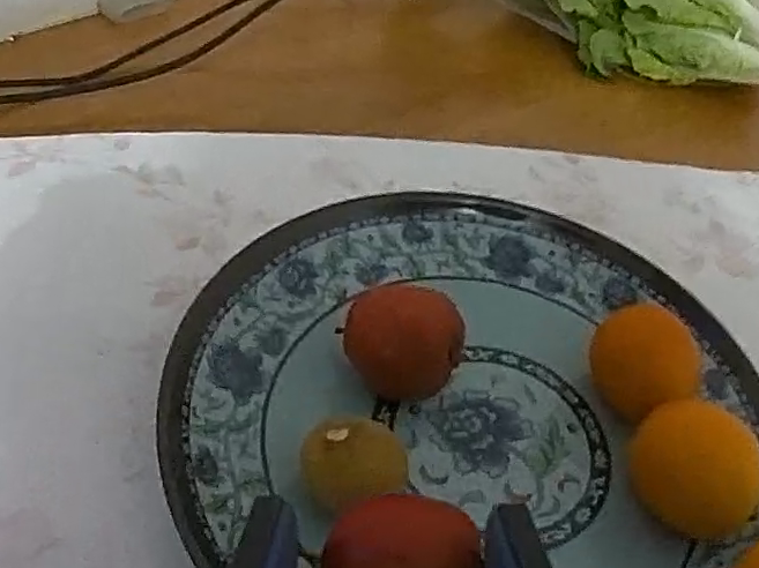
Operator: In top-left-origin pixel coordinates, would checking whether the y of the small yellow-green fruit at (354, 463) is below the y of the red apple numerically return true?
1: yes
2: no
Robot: 2
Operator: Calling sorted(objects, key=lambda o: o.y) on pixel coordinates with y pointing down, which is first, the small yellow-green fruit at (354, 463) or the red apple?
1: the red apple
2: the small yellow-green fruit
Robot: 1
